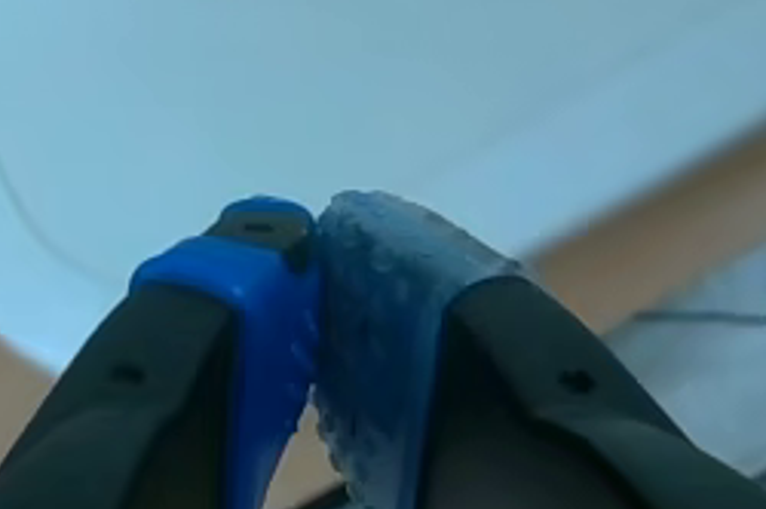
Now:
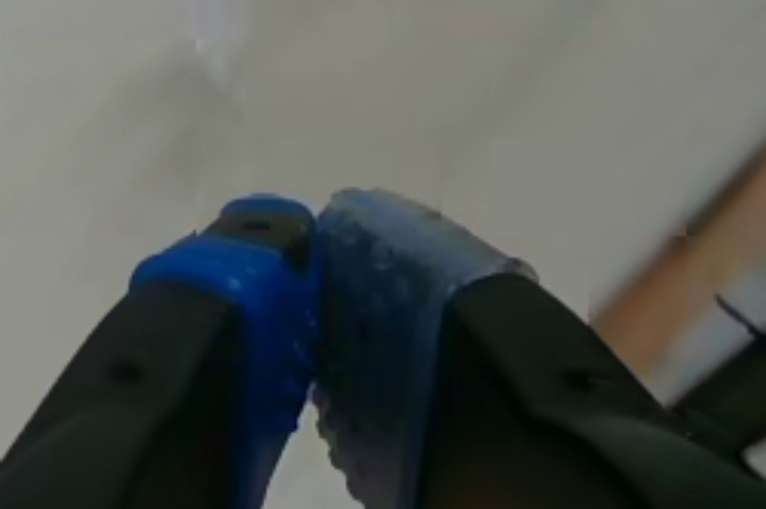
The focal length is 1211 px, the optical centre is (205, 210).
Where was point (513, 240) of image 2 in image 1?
[716, 1]
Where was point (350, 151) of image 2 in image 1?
out of view
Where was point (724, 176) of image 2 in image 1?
out of view
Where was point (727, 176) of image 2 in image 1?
out of view
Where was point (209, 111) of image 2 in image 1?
out of view
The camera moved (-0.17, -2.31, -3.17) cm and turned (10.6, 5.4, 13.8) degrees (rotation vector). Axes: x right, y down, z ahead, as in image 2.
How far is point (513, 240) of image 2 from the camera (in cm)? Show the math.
Same point in image 1: (716, 1)
Lens distortion: small
With the camera's turn undone = (716, 1) rotated by (-10.6, -5.4, -13.8) degrees = (543, 132)
Shift in y = 132 − 240 = -108 px
Pixels from centre = 132 − 210 = -78 px
Depth = (focal length × move down − pixels from centre × move ahead) / shift = (1211 × (-2.31) − (-78) × (-3.17)) / (-108) = (-2797.41 − 247.26) / (-108) = -3044.67 / (-108) = 28.2 cm
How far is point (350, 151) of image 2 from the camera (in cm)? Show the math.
Same point in image 1: out of view, so can't triangulate
Depth ≈ 29.1 cm
